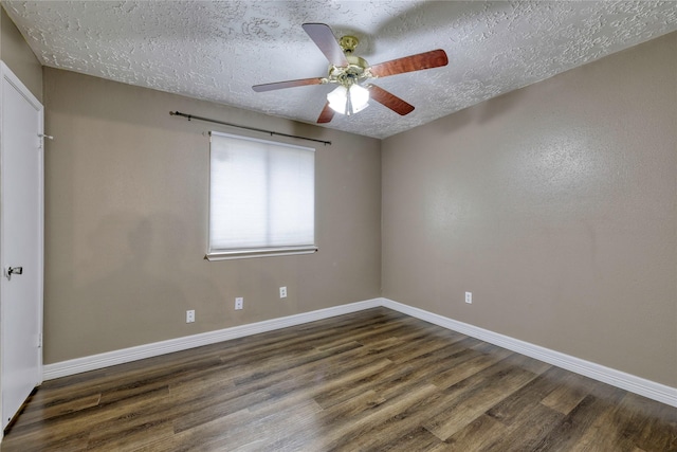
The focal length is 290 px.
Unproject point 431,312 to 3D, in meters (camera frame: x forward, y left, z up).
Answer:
(3.60, -1.14, -1.07)

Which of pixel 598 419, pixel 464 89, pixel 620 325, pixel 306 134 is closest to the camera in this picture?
pixel 598 419

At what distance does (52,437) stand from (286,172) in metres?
2.76

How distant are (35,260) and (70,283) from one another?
335 mm

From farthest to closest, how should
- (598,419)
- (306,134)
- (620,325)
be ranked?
(306,134) > (620,325) > (598,419)

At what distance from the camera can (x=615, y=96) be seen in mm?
2215

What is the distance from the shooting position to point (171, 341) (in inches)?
109

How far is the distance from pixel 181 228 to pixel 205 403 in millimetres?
1585

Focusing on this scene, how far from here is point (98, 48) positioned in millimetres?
2102

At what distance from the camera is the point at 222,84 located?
2633mm

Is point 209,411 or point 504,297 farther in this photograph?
point 504,297

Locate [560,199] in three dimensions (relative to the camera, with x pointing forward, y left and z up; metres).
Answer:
(2.51, -1.90, 0.23)

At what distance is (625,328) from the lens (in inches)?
85.4

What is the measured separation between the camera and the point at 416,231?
3805 millimetres

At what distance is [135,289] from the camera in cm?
263

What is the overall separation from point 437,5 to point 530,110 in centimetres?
155

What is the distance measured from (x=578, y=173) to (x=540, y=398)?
5.81 feet

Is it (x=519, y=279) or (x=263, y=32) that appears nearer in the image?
(x=263, y=32)

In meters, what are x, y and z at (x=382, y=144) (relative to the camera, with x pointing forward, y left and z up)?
(4.31, -0.65, 1.20)

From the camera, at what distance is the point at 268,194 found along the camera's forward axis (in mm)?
3326

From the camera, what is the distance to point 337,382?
225cm

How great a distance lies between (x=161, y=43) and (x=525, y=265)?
3489 mm

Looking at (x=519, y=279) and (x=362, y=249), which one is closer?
(x=519, y=279)
